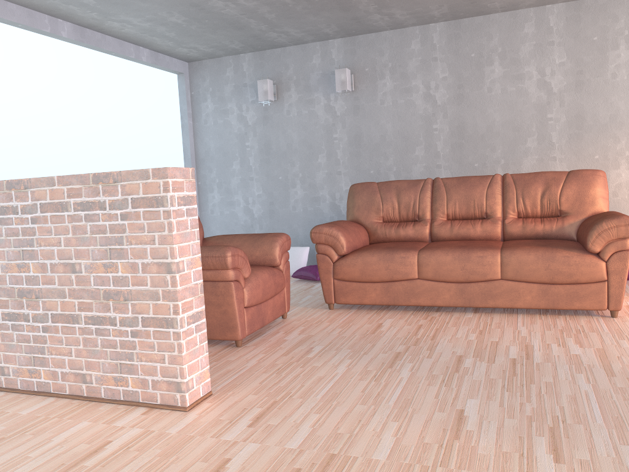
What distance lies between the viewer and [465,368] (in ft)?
8.89

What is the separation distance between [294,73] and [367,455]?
475 cm

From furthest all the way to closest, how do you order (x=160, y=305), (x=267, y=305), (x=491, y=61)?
1. (x=491, y=61)
2. (x=267, y=305)
3. (x=160, y=305)

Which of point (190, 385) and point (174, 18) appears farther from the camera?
point (174, 18)

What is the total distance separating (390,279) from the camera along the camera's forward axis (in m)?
3.94

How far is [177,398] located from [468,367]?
4.63 feet

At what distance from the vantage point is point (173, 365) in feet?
7.78

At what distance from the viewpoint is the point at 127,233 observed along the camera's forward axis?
2.38m

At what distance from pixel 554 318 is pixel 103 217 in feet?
9.27

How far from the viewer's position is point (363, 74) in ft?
18.5

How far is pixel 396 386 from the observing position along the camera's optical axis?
252 centimetres

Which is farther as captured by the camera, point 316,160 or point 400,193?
point 316,160

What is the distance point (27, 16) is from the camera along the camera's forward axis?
4290mm

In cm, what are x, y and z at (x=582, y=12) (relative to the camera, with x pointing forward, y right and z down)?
(487, 240, -200)

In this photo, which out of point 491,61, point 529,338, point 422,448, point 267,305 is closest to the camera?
point 422,448

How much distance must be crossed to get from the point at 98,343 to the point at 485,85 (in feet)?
13.9

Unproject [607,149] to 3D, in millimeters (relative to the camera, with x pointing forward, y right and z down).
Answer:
(4914, 2641, -779)

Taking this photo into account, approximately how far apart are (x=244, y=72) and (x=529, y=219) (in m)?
3.53

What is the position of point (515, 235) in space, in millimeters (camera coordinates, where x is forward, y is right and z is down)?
(4170, 1540, -7)

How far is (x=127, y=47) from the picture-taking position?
17.6 ft

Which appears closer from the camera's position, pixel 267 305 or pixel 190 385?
pixel 190 385

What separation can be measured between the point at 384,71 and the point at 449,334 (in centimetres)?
318

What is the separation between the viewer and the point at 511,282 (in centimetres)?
367
